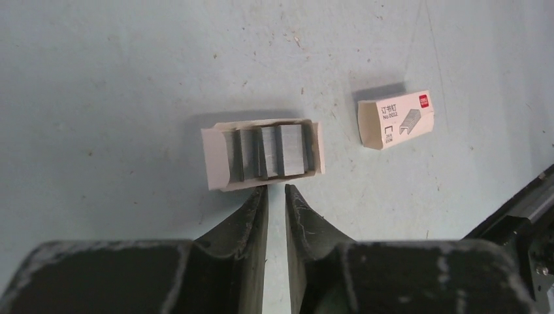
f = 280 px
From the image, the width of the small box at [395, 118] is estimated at 29 mm.
